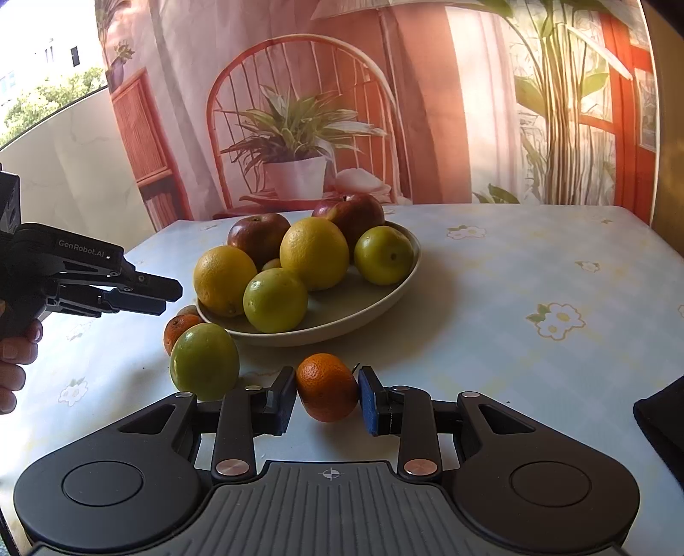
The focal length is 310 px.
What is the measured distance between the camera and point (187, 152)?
656 mm

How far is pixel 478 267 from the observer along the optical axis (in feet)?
0.871

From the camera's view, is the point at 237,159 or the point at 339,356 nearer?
the point at 339,356

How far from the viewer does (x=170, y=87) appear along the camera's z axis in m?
0.554

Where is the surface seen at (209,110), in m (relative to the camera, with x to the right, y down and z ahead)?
(-0.251, -0.402, 0.572)

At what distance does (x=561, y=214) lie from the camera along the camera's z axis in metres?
0.333

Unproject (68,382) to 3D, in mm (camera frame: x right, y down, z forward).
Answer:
(-262, 86, 238)

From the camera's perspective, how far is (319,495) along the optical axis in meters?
0.050

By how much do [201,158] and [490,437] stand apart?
2.518 feet

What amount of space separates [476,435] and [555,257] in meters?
0.274

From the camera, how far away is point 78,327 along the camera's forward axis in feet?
1.126

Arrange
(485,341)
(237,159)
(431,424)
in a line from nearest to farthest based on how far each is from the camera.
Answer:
1. (431,424)
2. (485,341)
3. (237,159)

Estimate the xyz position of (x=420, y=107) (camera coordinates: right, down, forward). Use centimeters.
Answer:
(15.4, -31.4, 44.5)

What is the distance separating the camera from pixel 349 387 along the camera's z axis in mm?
128

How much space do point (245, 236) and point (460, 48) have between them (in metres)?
0.447

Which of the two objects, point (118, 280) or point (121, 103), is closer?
point (118, 280)

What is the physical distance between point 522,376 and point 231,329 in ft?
0.679

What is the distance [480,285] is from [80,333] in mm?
461

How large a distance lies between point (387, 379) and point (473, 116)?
1.531 ft

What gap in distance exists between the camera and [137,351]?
26.3 cm

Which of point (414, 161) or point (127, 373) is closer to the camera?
point (127, 373)

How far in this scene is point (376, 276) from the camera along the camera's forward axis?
245 mm

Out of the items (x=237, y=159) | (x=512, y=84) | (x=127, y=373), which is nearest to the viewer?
(x=127, y=373)
